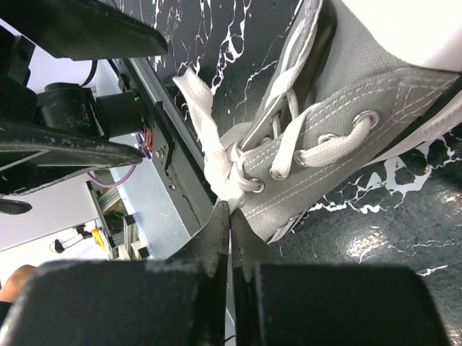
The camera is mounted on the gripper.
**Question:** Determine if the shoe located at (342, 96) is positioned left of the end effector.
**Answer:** no

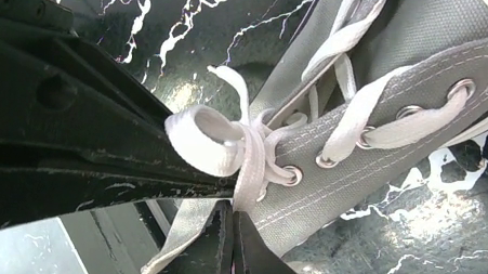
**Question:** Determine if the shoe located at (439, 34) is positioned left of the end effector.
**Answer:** no

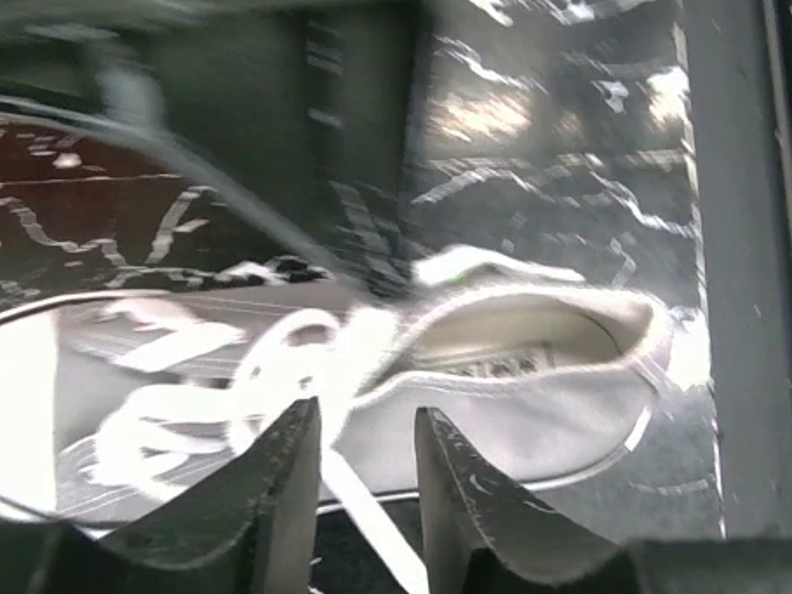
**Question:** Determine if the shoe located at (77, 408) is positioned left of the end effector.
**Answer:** yes

